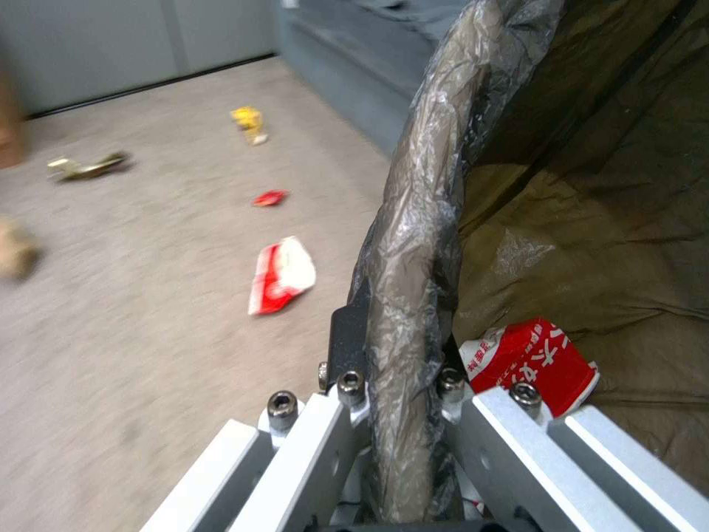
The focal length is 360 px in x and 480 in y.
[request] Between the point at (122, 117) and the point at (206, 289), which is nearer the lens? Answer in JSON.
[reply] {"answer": "point at (206, 289)"}
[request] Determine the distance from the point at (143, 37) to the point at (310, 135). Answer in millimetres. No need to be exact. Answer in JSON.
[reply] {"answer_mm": 739}
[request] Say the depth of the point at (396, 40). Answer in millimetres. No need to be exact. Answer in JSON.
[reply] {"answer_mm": 734}
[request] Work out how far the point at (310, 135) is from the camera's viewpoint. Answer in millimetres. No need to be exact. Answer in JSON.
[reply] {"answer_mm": 1009}
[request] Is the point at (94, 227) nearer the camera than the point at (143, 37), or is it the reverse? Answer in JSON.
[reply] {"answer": "point at (94, 227)"}
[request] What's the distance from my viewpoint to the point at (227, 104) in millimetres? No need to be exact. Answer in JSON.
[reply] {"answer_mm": 1139}
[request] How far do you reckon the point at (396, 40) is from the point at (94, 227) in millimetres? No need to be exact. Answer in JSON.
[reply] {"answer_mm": 686}
